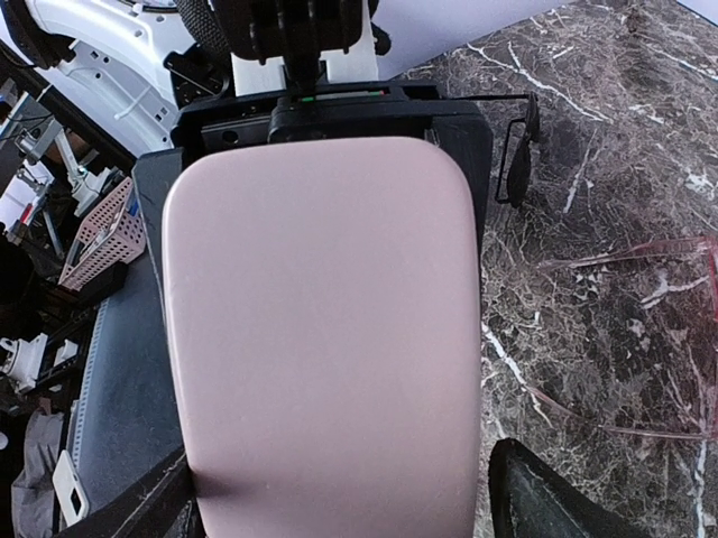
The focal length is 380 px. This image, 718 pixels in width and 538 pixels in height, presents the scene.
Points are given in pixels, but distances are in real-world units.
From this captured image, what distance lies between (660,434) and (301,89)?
0.975 ft

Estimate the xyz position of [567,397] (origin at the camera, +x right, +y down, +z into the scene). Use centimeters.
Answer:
(15.9, 9.2, 23.8)

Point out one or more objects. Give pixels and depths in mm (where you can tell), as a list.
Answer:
- case [325,336]: 77 mm
- black-framed sunglasses [516,147]
- red-framed sunglasses [675,248]: 236 mm

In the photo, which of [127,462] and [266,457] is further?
[127,462]

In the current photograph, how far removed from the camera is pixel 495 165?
0.37 meters

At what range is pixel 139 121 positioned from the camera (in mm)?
361

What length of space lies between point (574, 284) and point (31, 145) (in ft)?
3.30

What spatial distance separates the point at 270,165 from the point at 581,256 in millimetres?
293

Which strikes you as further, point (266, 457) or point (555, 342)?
point (555, 342)

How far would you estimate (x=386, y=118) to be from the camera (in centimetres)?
11.2

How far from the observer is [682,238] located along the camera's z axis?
0.771ft

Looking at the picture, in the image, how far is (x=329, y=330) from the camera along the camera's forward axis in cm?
7.7

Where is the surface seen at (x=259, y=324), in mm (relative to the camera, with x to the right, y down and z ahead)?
(-18, 11, 77)

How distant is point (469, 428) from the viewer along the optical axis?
0.251 feet

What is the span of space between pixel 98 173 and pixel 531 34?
4.538 ft

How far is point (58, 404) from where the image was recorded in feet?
2.07

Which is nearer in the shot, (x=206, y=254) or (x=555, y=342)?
(x=206, y=254)

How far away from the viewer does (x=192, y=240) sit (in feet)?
0.26
